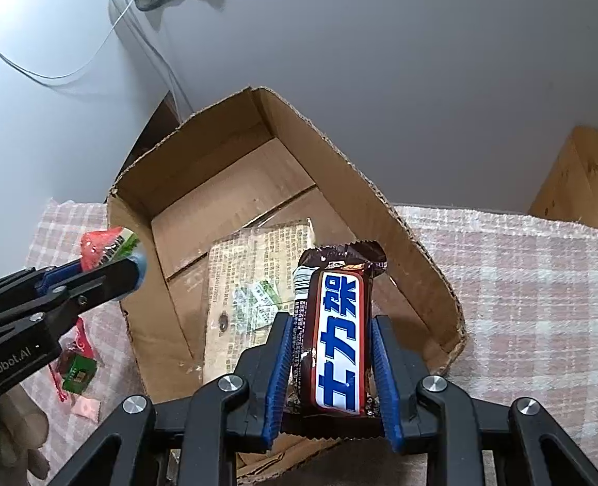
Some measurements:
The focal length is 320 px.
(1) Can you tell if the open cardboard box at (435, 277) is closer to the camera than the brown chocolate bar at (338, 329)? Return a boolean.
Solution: False
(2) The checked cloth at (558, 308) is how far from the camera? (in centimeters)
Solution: 16
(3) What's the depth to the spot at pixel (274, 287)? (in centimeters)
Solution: 18
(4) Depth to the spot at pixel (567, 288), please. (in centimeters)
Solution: 17
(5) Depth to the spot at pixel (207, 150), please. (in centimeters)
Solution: 28
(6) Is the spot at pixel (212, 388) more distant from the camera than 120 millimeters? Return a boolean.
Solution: False
